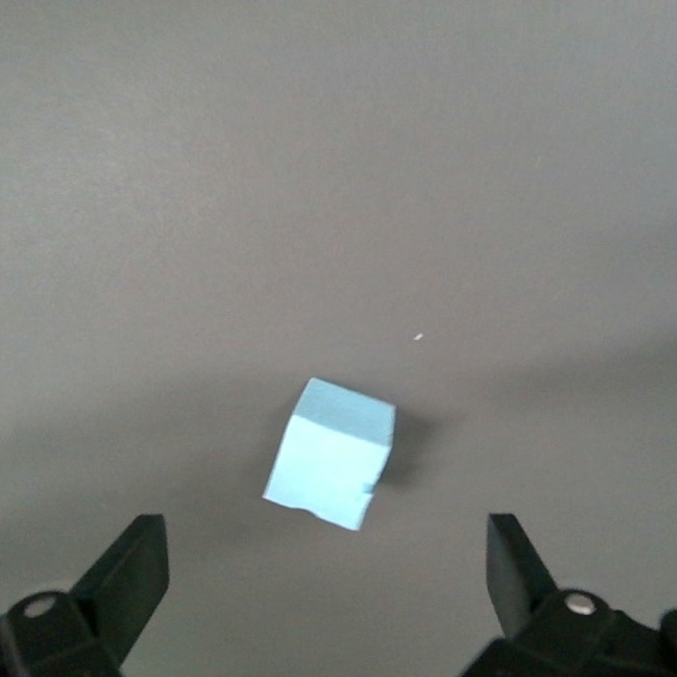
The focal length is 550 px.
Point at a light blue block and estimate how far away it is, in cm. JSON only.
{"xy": [337, 440], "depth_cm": 29.6}
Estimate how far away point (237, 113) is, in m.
0.318
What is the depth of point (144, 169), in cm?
33.1
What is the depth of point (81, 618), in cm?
10.7
